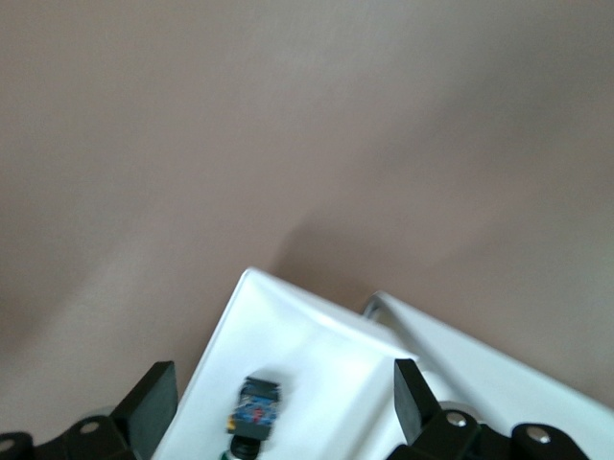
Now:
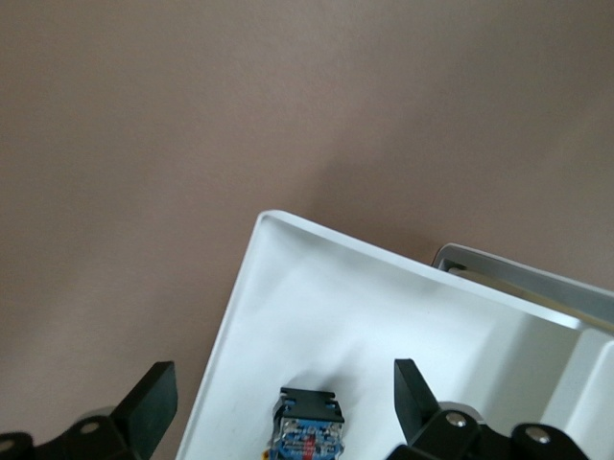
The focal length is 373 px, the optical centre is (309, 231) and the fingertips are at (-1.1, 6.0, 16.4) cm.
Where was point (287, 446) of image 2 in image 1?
[245, 411]
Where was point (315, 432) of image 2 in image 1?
[263, 405]
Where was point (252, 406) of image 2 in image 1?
[226, 386]
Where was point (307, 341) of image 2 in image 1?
[266, 350]
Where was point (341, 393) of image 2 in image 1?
[283, 384]
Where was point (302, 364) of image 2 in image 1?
[261, 364]
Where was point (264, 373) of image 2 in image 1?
[237, 366]
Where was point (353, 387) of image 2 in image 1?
[292, 381]
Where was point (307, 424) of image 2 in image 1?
[259, 399]
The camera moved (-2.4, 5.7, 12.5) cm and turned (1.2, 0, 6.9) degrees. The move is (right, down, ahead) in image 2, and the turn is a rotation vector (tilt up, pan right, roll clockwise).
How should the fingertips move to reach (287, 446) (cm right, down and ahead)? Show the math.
Match in image 1: (245, 411)
Lens distortion: small
Corrected for the turn = (245, 411) rotated by (-1.2, 0, -6.9) degrees = (267, 427)
Disparity in x = 267 - 287 = -20 px
Pixels from centre = 267 - 309 = -42 px
Depth = (focal length * move right - pixels from centre * move ahead) / disparity = (373 * (-2.4) - (-42) * 12.5) / (-20) = (-895.2 - (-525)) / (-20) = -370.2 / (-20) = 18.5 cm
Right of the camera = (x - centre x) * depth / focal length = (287 - 309) * 18.5 / 373 = -1.1 cm
Down from the camera = (y - centre y) * depth / focal length = (446 - 231) * 18.5 / 373 = 10.7 cm
Offset = (right, down, depth) - fingertips = (-1.1, 10.7, 18.5) - (-1.1, 6.0, 16.4) = (0.0, 4.7, 2.1) cm
Would the fingertips close on that exact spot? no
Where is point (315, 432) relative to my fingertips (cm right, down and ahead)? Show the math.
Match in image 1: (263, 405)
Lens distortion: small
Corrected for the turn = (263, 405) rotated by (-1.2, 0, -6.9) degrees = (284, 419)
Disparity in x = 284 - 315 = -31 px
Pixels from centre = 284 - 309 = -25 px
Depth = (focal length * move right - pixels from centre * move ahead) / disparity = (373 * (-2.4) - (-25) * 12.5) / (-31) = (-895.2 - (-312.5)) / (-31) = -582.7 / (-31) = 18.8 cm
Right of the camera ~ 0.3 cm
Down from the camera ~ 10.3 cm
Offset = (right, down, depth) - fingertips = (0.3, 10.3, 18.8) - (-1.1, 6.0, 16.4) = (1.4, 4.3, 2.4) cm
Would the fingertips close on that exact spot? no
